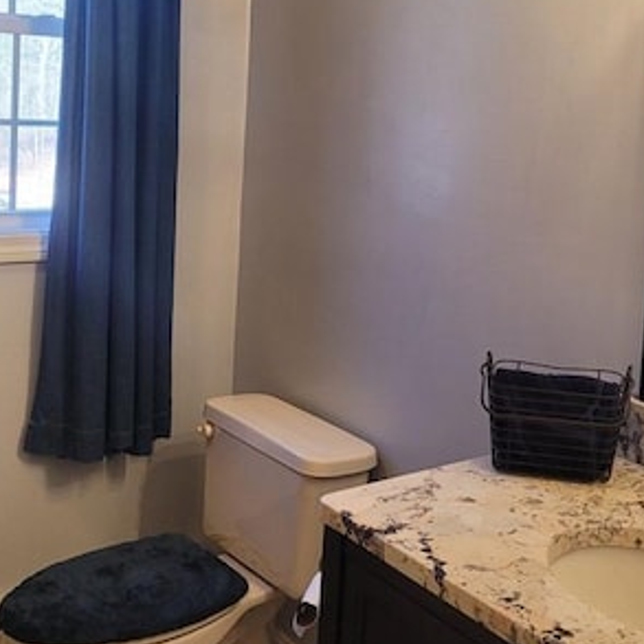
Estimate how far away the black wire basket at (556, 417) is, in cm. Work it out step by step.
Endpoints: (480, 403), (631, 403)
Actual span ≈ 24.6 cm
Span in pixels = 631 − 480 = 151 px
Focal length ≈ 1010 px
Distance = focal length × actual span / span in pixels = 1010 × 24.6 / 151 = 164.5 cm
